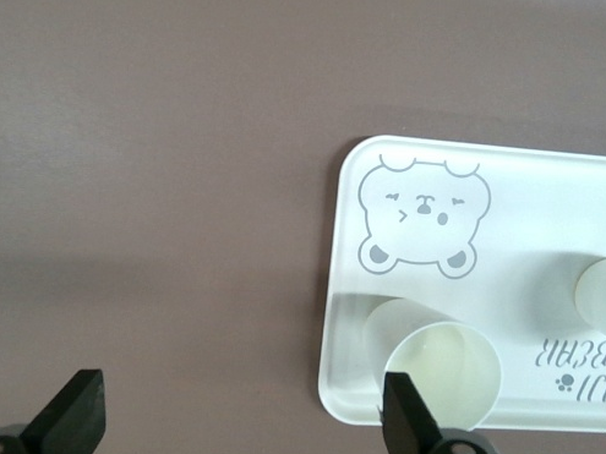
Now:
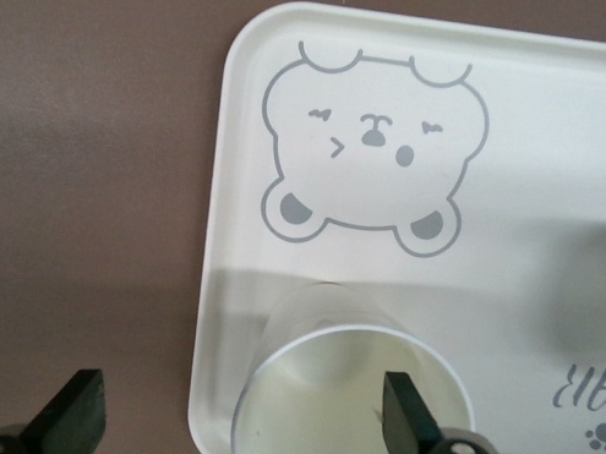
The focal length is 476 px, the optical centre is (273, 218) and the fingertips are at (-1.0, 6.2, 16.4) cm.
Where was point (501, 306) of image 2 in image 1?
[501, 306]
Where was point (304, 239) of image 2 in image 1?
[384, 272]
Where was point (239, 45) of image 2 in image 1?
[348, 161]
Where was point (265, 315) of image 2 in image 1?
[361, 320]
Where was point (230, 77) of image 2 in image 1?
[343, 179]
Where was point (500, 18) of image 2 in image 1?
[494, 138]
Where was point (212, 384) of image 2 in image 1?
[329, 367]
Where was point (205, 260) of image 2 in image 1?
[329, 289]
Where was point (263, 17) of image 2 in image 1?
[362, 145]
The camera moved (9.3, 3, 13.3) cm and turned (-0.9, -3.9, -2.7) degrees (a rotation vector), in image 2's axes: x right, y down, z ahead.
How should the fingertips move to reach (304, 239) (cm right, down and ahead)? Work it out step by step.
Match in image 1: (384, 272)
Lens distortion: small
Corrected for the turn = (384, 272) rotated by (0.9, 3.9, 2.7) degrees = (416, 271)
Disparity in x = 416 − 304 = 112 px
Pixels from centre = 416 − 273 = 143 px
Depth = (focal length × move right − pixels from centre × move ahead) / disparity = (476 × 9.3 − 143 × 13.3) / 112 = (4426.8 − 1901.9) / 112 = 2524.9 / 112 = 22.5 cm
Right of the camera = (x − centre x) × depth / focal length = (304 − 273) × 22.5 / 476 = 1.5 cm
Down from the camera = (y − centre y) × depth / focal length = (239 − 218) × 22.5 / 476 = 1.0 cm
From the fingertips = (right, down, depth) − fingertips = (1.5, 1.0, 22.5) − (-1.0, 6.2, 16.4) = (2.5, -5.2, 6.1) cm
Between the fingers? no
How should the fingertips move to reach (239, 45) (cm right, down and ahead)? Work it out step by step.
Match in image 1: (348, 161)
Lens distortion: small
Corrected for the turn = (348, 161) rotated by (0.9, 3.9, 2.7) degrees = (385, 157)
Disparity in x = 385 − 239 = 146 px
Pixels from centre = 385 − 273 = 112 px
Depth = (focal length × move right − pixels from centre × move ahead) / disparity = (476 × 9.3 − 112 × 13.3) / 146 = (4426.8 − 1489.6) / 146 = 2937.2 / 146 = 20.1 cm
Right of the camera = (x − centre x) × depth / focal length = (239 − 273) × 20.1 / 476 = -1.4 cm
Down from the camera = (y − centre y) × depth / focal length = (45 − 218) × 20.1 / 476 = -7.3 cm
From the fingertips = (right, down, depth) − fingertips = (-1.4, -7.3, 20.1) − (-1.0, 6.2, 16.4) = (-0.4, -13.5, 3.7) cm
Between the fingers? no
